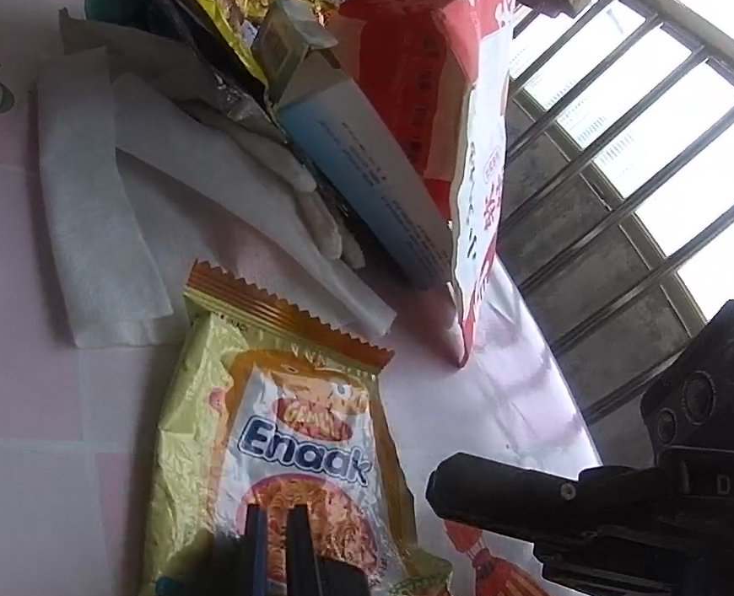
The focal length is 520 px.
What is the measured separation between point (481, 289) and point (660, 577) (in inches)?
6.53

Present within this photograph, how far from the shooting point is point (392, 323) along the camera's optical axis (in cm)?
22.6

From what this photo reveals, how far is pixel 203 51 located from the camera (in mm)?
144

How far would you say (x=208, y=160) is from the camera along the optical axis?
0.171 m

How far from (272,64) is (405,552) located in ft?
0.555

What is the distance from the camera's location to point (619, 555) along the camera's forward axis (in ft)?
0.467

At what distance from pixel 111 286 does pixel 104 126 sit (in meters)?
0.064

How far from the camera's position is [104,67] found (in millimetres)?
166

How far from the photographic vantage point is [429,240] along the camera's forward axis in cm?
22.8

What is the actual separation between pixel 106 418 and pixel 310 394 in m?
0.065

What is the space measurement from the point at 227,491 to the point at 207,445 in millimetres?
13

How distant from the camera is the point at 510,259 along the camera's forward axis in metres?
1.115

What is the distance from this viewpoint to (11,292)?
0.109 m

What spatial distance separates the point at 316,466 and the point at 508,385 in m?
0.156

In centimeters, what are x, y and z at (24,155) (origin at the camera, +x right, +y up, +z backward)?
(-11.0, 5.4, -14.2)

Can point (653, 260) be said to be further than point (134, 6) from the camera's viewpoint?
Yes

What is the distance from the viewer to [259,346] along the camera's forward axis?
0.498ft

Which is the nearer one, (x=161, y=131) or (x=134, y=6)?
(x=161, y=131)

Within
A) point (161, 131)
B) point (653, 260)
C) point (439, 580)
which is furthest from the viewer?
point (653, 260)

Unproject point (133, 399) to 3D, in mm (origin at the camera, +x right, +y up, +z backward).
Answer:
(-57, -24, -115)

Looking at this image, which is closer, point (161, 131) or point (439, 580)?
point (439, 580)

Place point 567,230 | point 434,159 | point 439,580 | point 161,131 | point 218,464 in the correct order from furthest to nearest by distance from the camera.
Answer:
1. point 567,230
2. point 434,159
3. point 161,131
4. point 439,580
5. point 218,464

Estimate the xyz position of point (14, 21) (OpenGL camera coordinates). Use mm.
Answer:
(-165, 155, -193)
